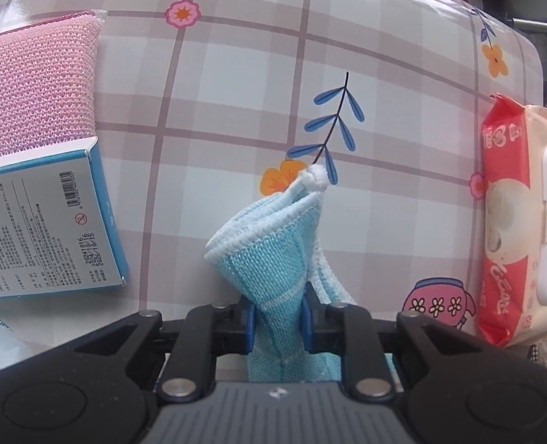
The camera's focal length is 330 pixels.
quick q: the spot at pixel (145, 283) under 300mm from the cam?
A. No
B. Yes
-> B. Yes
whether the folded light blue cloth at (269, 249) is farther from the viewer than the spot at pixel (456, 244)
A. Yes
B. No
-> B. No
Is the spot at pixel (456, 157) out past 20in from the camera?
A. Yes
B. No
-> B. No
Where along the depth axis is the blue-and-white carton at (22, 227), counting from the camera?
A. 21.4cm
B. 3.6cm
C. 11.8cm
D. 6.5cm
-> C. 11.8cm
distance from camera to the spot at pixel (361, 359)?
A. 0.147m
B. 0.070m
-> B. 0.070m
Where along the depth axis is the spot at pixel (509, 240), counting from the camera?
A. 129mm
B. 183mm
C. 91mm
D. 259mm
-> B. 183mm
